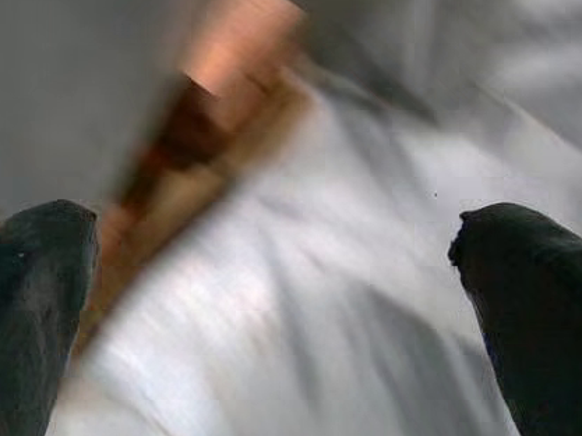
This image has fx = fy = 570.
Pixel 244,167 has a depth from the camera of 857 millimeters.
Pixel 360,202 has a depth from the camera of 878 millimeters.
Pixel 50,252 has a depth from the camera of 76 millimeters.
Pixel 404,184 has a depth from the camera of 900 millimeters.
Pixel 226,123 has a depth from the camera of 790 millimeters.
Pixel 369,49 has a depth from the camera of 1013 millimeters.
